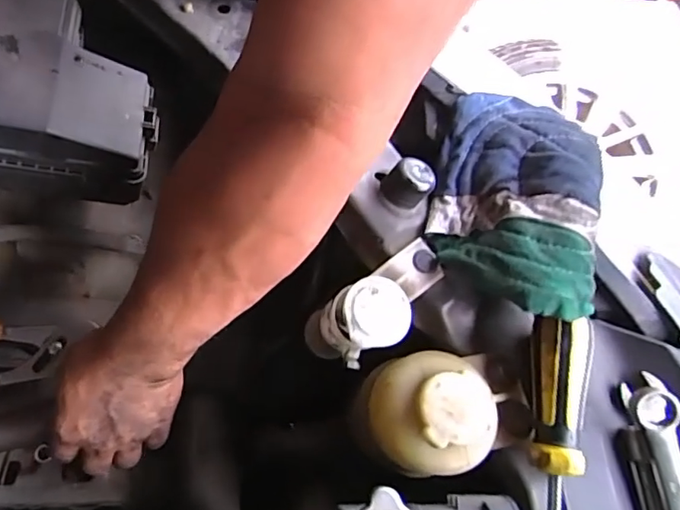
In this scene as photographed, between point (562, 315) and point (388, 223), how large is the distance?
11.9cm

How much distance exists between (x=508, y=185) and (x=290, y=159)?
0.619 ft

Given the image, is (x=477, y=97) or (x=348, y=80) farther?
(x=477, y=97)

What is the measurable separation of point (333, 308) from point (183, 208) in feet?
0.381

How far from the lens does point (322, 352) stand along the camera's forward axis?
420 mm

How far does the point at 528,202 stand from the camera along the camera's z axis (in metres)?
0.374

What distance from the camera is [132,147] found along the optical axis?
0.354 m

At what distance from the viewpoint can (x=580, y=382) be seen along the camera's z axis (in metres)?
0.350

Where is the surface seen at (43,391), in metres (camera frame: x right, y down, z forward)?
(-0.281, 0.129, 0.481)

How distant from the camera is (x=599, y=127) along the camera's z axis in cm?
156.8

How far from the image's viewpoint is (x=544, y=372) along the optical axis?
35.7 centimetres

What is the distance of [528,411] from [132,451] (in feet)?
0.946

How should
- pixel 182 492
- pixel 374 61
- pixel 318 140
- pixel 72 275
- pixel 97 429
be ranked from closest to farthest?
pixel 374 61 < pixel 318 140 < pixel 97 429 < pixel 182 492 < pixel 72 275

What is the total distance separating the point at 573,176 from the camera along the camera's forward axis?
1.242ft

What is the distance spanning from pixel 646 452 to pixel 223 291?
0.937ft

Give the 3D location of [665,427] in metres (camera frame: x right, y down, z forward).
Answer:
(0.197, 0.105, 0.368)

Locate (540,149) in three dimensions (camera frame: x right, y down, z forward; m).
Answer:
(0.136, -0.074, 0.393)

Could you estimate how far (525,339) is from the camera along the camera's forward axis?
400 mm

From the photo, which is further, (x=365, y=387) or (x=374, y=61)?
(x=365, y=387)

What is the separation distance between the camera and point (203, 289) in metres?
0.316

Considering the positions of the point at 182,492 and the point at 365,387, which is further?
the point at 182,492

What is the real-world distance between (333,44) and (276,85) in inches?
1.48

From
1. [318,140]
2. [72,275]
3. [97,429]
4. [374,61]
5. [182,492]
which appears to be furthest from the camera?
[72,275]
